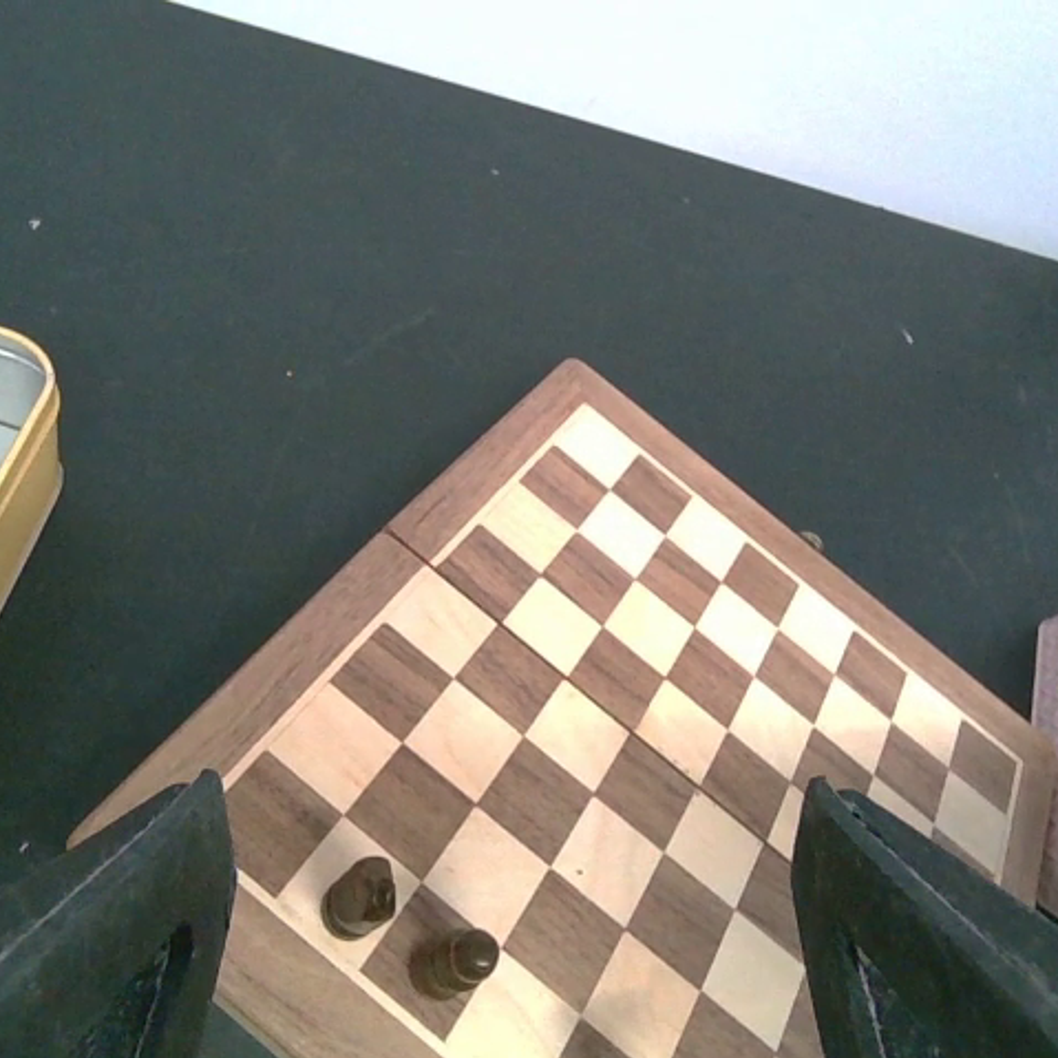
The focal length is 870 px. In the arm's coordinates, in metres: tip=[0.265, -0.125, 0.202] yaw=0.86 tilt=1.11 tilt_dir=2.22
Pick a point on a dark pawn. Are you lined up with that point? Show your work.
Dark pawn: pixel (358, 904)
Where the gripper would land, going straight down: (267, 1011)
Error right in the picture: about 0.014 m
Error up in the picture: about 0.022 m
Picture right, in the arm's axes = (cos(yaw), sin(yaw)) = (cos(0.86), sin(0.86)) = (0.652, 0.758)
Picture up, in the arm's axes = (-sin(yaw), cos(yaw)) = (-0.758, 0.652)
Move = error right * picture right + error up * picture up = 0.014 * (0.652, 0.758) + 0.022 * (-0.758, 0.652) = (-0.008, 0.025) m
Goal = tip + move = (0.265, -0.125) + (-0.008, 0.025) = (0.257, -0.100) m
Length of the move = sqrt((-0.008)^2 + 0.025^2) = 0.026 m
Lined up (within 0.02 m)? 0.026 >= 0.02, so no
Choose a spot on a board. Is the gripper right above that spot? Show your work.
Board: pixel (568, 696)
Where the gripper would land, going straight down: (267, 1011)
Error right in the picture: about 0.086 m
Error up in the picture: about 0.103 m
Picture right, in the arm's axes = (cos(yaw), sin(yaw)) = (cos(0.86), sin(0.86)) = (0.652, 0.758)
Picture up, in the arm's axes = (-sin(yaw), cos(yaw)) = (-0.758, 0.652)
Move = error right * picture right + error up * picture up = 0.086 * (0.652, 0.758) + 0.103 * (-0.758, 0.652) = (-0.022, 0.132) m
Goal = tip + move = (0.265, -0.125) + (-0.022, 0.132) = (0.243, 0.007) m
Length of the move = sqrt((-0.022)^2 + 0.132^2) = 0.134 m
Lined up (within 0.02 m)? 0.134 >= 0.02, so no
